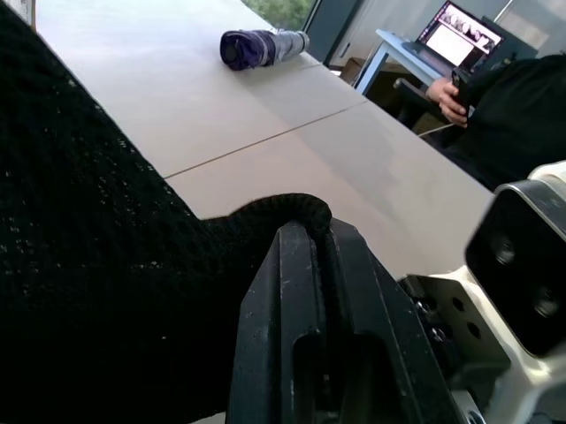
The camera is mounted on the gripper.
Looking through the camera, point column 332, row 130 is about 0.469 meters away.
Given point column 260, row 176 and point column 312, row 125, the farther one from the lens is point column 312, row 125.
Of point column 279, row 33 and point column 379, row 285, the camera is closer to point column 379, row 285.
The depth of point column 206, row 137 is 0.338 meters.
